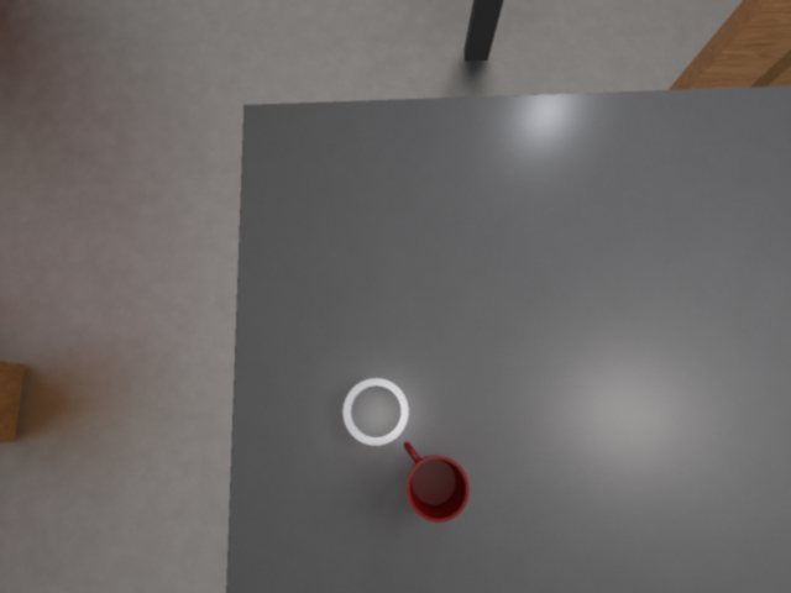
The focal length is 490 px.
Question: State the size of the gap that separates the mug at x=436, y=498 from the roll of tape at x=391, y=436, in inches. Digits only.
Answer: 0.6

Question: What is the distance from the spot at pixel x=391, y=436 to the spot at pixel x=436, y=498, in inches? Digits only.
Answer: 4.4

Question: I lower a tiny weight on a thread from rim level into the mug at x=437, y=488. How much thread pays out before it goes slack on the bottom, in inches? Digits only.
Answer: 3.0

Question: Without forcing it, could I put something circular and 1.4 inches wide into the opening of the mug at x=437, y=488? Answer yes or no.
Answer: yes

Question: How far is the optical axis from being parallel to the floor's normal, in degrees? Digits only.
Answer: 14

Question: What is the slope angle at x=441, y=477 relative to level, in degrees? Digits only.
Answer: 0

